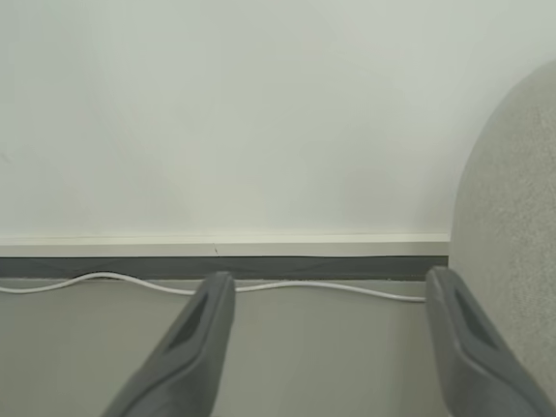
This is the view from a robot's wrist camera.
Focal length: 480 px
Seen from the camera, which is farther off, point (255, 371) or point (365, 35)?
point (255, 371)
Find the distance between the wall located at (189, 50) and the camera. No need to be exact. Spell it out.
forty-six centimetres
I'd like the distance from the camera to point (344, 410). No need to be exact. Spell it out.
forty-six centimetres
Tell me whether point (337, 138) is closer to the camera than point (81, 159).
yep
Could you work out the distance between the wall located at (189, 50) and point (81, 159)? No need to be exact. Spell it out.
twenty-two centimetres
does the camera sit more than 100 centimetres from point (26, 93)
nope
